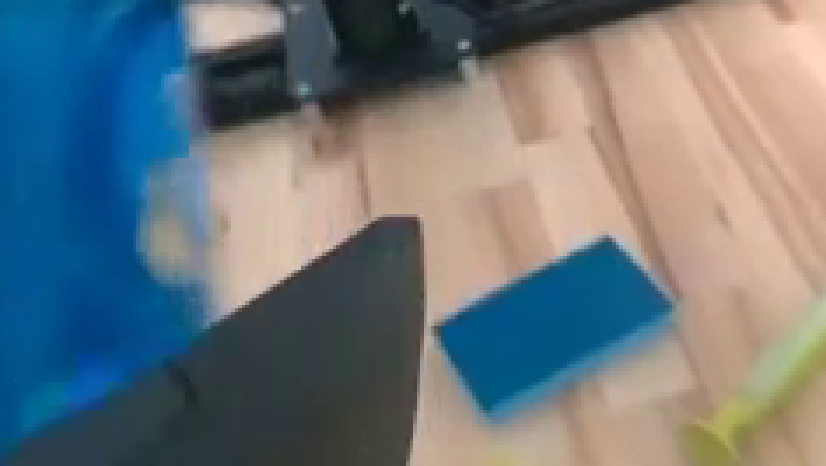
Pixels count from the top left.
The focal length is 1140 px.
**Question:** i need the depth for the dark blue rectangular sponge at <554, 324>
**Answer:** about 55.2 centimeters

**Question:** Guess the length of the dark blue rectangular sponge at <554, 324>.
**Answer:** about 10.3 centimeters

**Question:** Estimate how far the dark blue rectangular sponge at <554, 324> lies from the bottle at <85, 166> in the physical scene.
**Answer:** about 38.4 centimeters

